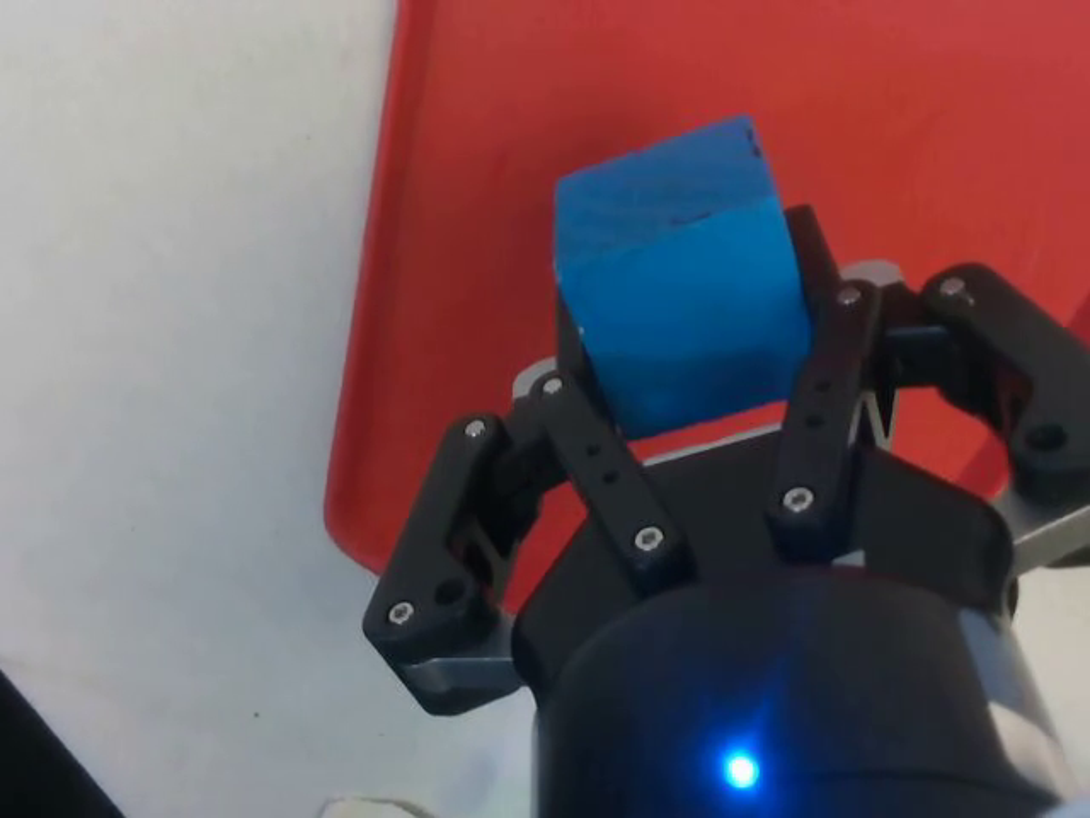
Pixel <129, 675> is 0.0 cm above the tabletop.
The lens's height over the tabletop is 31.3 cm.
